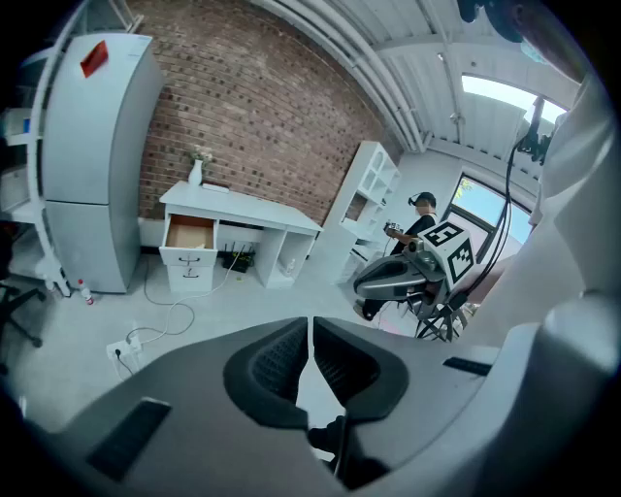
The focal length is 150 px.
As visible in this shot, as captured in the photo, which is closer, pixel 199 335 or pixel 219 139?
pixel 199 335

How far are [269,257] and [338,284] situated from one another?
1190 mm

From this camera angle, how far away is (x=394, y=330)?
1679 mm

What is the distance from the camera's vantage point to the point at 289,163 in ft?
4.887

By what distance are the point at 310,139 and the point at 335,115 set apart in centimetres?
46.5

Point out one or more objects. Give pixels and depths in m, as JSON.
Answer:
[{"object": "open drawer", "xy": [191, 233], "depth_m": 0.838}]

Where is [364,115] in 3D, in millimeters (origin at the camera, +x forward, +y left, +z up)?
(1601, -741, 1855)

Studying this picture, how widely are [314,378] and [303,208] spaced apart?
1.824 m

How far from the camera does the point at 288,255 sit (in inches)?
66.43

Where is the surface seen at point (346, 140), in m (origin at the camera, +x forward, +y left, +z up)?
(1.711, -0.474, 1.434)

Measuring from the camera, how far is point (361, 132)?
174.7cm

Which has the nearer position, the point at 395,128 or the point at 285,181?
the point at 285,181

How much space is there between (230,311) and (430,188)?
339.3 centimetres

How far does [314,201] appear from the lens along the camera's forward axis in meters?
1.981

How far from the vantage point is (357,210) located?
251.1 centimetres

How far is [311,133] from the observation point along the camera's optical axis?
1422mm

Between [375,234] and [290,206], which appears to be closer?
[290,206]

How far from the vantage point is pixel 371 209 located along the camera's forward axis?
244.8 centimetres
